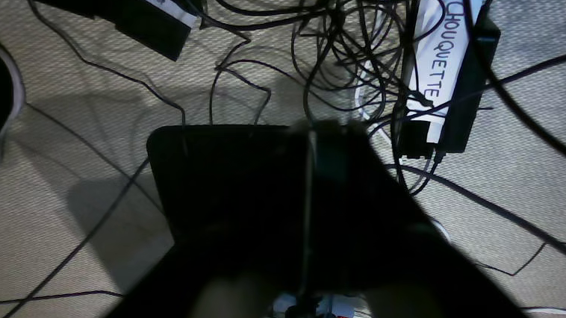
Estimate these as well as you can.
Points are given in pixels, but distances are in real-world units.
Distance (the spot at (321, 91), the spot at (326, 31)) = 104 millimeters.
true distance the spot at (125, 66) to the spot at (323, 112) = 347 millimeters.
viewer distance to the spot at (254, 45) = 680 millimeters.
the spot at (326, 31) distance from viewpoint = 649 millimeters.
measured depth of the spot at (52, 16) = 696 millimeters.
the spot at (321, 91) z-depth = 708 millimeters.
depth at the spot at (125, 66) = 728 millimeters.
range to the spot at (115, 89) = 753 millimeters.
